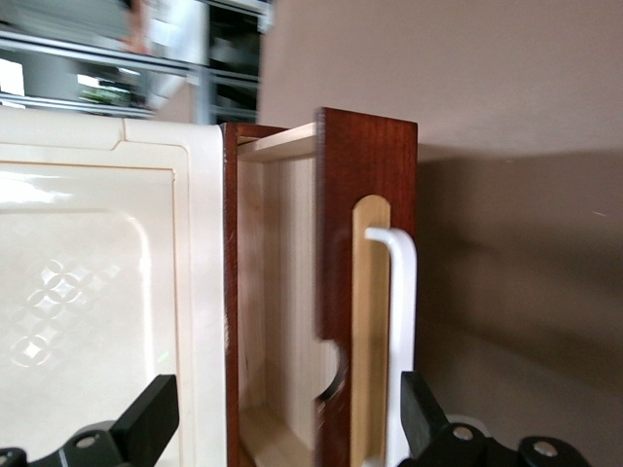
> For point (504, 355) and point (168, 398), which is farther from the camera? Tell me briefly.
Farther: point (504, 355)
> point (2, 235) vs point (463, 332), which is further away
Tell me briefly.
point (463, 332)
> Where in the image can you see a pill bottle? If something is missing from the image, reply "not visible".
not visible
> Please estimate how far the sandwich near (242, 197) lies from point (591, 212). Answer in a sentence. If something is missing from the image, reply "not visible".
not visible
